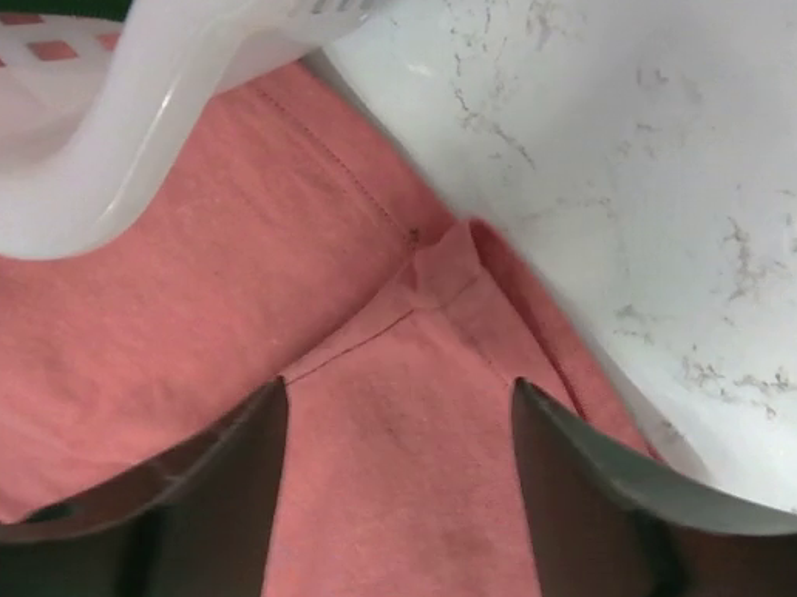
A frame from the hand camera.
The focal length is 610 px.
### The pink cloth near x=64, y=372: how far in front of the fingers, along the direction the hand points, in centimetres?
About 8.2 cm

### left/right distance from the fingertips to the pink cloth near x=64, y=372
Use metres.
0.159 m to the left

